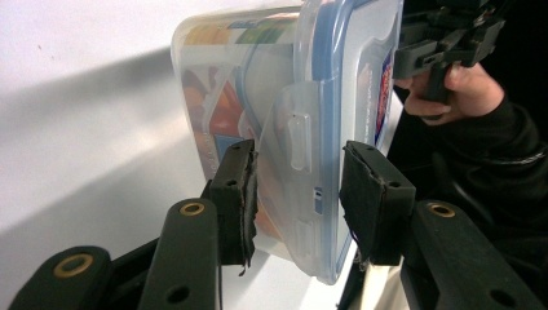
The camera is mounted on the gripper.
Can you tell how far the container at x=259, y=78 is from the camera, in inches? 4.1 in.
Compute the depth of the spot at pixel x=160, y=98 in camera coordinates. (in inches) 6.6 in.
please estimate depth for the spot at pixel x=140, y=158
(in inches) 5.7 in.
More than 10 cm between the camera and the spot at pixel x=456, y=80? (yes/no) Yes.
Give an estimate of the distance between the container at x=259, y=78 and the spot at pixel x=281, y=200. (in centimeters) 5.7 cm.
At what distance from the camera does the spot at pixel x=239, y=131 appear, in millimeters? 128 mm.
